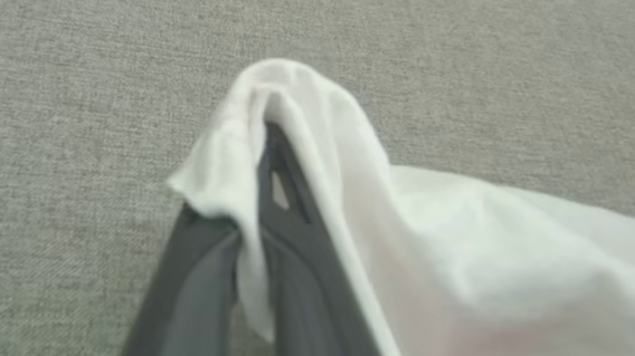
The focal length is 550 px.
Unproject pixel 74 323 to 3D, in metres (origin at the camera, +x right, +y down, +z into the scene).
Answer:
(-0.056, 0.034, 0.123)

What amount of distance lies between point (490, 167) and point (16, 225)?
0.483 ft

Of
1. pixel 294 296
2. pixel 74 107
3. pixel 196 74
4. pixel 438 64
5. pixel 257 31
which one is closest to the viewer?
pixel 294 296

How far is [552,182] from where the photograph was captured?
200mm

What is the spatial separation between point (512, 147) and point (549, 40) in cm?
7.8

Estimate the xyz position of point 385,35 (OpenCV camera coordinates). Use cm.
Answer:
(2.6, -5.6, 21.4)

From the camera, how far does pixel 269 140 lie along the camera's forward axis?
0.090 metres

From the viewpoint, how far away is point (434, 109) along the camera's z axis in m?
0.200

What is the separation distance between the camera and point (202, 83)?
0.170 m

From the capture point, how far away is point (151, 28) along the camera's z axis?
17.5 centimetres

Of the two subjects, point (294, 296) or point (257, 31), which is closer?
point (294, 296)

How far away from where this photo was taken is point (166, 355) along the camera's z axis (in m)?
0.060

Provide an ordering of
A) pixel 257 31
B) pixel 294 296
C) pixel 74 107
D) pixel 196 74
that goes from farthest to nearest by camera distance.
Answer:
pixel 257 31 → pixel 196 74 → pixel 74 107 → pixel 294 296

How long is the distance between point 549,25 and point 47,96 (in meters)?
0.221

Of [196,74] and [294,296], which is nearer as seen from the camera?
[294,296]

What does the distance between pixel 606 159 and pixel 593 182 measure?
0.016m

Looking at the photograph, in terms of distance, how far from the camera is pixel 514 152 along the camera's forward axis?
0.202 meters

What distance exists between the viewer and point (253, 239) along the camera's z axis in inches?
2.94

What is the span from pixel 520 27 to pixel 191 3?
148 mm

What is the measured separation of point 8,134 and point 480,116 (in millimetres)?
157

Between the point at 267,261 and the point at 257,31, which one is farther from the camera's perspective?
the point at 257,31

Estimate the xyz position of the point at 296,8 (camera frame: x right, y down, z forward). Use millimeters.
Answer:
(-8, -66, 207)

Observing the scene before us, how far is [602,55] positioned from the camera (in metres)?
0.260
